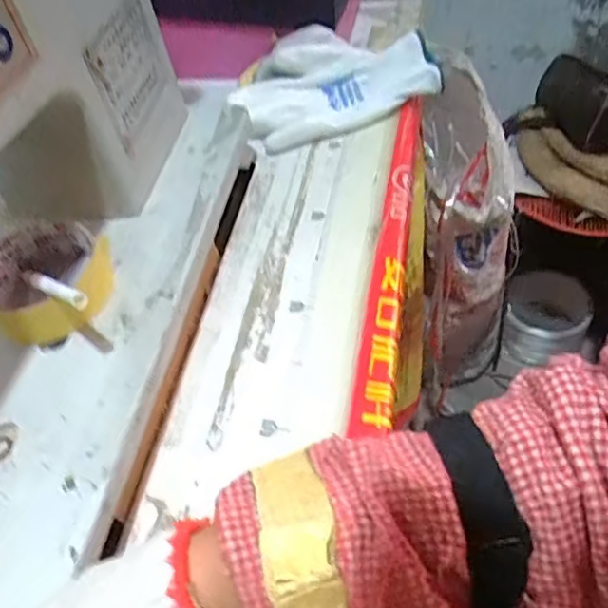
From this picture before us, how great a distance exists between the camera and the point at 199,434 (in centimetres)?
37.7

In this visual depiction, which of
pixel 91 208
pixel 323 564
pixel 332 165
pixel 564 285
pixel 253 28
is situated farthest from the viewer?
pixel 564 285

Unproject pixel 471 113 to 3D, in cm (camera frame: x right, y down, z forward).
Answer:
(22.9, -26.0, 81.0)

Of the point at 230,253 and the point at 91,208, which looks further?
the point at 230,253

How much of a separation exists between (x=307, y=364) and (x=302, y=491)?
0.16 m

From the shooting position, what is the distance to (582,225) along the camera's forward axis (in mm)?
925

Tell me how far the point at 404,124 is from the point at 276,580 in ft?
1.53

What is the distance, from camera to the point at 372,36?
2.367ft

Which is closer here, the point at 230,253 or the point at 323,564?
the point at 323,564

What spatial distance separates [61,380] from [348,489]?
0.644ft

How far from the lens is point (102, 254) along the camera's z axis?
1.301 ft

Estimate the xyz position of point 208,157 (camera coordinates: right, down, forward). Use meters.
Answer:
(-0.077, -0.118, 0.479)

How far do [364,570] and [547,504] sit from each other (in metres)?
0.07

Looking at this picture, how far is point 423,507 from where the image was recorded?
22.6 cm

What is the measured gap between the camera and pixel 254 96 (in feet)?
1.85

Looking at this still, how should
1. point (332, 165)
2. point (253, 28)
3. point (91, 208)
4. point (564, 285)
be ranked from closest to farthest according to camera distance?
point (91, 208) → point (332, 165) → point (253, 28) → point (564, 285)

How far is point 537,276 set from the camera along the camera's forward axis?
1284mm

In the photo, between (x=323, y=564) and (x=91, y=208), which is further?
(x=91, y=208)

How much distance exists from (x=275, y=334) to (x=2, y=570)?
0.21 m

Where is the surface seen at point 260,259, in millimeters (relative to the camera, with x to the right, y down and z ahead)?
(-35, -36, 477)

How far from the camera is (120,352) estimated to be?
14.10 inches

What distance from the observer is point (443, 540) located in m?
0.23

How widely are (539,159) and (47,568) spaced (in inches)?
36.17
